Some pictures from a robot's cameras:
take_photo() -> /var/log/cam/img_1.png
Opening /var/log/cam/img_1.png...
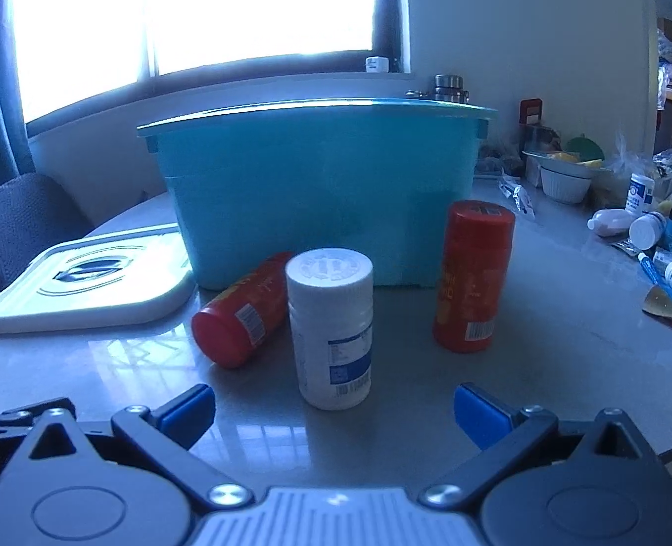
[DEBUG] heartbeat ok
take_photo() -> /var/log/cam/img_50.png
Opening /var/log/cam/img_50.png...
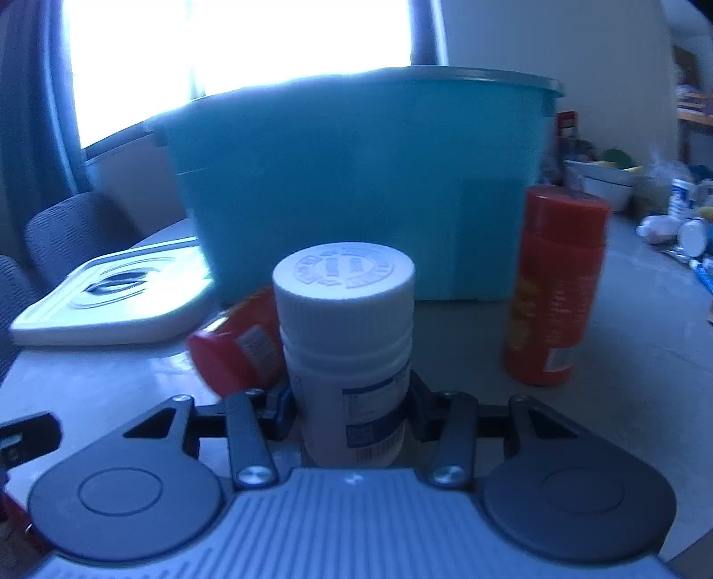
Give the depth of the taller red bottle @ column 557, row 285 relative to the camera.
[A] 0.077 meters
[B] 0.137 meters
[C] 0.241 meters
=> [B]
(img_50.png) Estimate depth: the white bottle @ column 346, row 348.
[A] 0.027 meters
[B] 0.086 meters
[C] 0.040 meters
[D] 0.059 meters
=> [B]
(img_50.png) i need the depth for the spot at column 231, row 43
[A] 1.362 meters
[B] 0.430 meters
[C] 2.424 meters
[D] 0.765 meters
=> [D]
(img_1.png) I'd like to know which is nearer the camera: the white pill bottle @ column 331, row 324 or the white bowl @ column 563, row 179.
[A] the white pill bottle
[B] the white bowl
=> [A]
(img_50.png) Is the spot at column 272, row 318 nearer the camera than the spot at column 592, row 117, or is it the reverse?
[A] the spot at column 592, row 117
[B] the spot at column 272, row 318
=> [B]
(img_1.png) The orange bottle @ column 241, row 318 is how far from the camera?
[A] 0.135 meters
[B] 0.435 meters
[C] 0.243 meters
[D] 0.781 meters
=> [C]
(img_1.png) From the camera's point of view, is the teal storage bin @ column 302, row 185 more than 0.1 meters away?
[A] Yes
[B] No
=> [A]
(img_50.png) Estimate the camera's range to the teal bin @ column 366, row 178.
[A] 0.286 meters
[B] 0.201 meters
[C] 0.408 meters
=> [B]
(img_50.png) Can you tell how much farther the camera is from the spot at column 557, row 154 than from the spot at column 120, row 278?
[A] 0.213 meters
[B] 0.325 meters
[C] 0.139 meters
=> [B]
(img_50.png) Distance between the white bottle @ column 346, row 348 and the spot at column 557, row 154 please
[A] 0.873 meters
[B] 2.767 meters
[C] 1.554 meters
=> [A]
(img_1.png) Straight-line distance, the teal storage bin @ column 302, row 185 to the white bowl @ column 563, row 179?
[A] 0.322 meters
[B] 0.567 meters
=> [B]
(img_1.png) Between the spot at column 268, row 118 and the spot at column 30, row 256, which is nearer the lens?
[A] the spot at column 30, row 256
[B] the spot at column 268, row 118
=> [B]
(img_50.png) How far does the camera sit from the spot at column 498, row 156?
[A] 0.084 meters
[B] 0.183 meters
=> [B]
